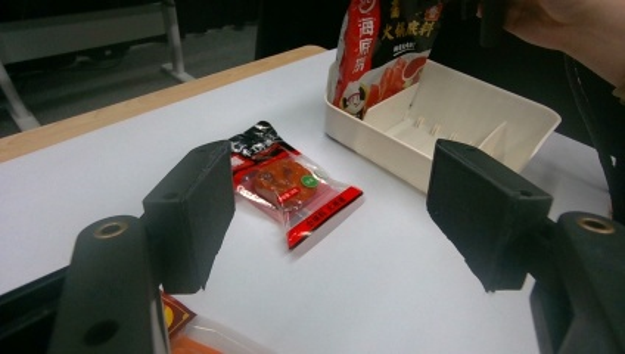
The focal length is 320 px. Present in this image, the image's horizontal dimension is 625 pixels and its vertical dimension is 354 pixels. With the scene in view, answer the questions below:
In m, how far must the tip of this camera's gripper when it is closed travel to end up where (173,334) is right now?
0.177

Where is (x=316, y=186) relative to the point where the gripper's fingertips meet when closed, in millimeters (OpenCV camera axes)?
(-1, 14, 214)

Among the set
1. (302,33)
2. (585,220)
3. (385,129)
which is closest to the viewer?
(585,220)

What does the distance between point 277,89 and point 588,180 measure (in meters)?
0.455

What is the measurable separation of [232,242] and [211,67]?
77.92 inches

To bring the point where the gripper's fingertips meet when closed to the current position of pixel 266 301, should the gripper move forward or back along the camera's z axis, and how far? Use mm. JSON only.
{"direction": "forward", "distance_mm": 137}

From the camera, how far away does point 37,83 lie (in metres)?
1.640

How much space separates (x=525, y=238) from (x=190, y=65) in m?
2.215

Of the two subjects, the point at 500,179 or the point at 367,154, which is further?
the point at 367,154

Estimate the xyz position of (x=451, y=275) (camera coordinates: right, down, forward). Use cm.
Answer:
(12.4, 8.7, 28.3)

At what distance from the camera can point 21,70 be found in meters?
1.647

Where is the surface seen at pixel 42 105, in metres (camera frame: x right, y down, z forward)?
(-1.282, -0.342, 1.504)

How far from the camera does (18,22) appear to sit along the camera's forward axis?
4.140 ft

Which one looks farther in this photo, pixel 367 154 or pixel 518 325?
pixel 367 154

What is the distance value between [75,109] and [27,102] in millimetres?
227

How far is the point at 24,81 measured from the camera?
163.2 centimetres

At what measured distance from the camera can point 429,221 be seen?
329mm

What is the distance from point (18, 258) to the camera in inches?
9.61

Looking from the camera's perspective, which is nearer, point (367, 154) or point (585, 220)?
point (585, 220)

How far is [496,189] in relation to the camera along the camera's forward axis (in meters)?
0.077

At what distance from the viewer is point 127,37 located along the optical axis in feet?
5.203

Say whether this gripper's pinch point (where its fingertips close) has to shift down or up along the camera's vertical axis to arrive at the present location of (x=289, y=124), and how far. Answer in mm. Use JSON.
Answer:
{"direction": "up", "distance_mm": 67}

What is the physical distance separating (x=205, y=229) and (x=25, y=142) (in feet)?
1.367

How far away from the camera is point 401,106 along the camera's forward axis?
0.430m

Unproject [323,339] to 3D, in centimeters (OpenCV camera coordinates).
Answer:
(0.8, 11.6, 22.8)

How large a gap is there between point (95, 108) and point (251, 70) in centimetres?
137.1

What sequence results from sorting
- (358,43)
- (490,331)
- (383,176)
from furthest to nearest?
(383,176) → (358,43) → (490,331)
